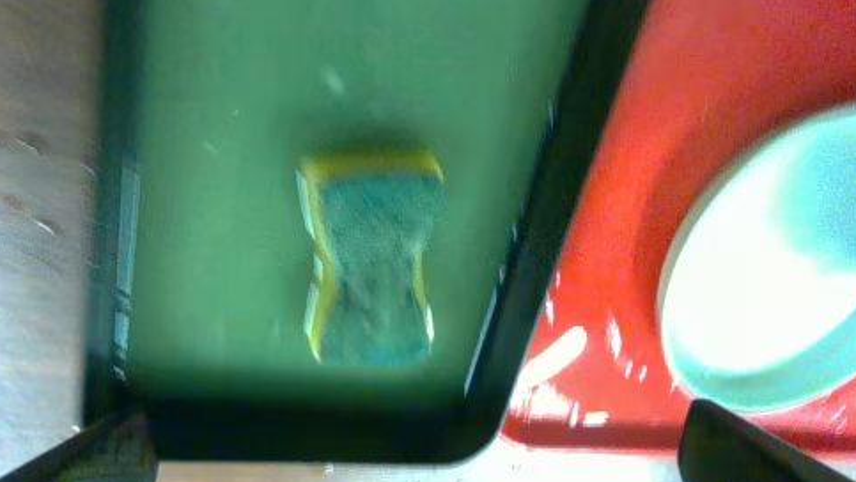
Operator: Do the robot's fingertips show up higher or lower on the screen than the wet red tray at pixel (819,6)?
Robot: Lower.
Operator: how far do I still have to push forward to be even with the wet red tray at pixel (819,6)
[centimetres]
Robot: 22.6 cm.
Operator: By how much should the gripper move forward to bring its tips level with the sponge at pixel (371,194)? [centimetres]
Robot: 14.3 cm.
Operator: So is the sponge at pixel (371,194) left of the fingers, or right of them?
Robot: Left.
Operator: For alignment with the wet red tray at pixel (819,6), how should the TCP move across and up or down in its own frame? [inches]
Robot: Right by 7.6 in and up by 1.9 in.
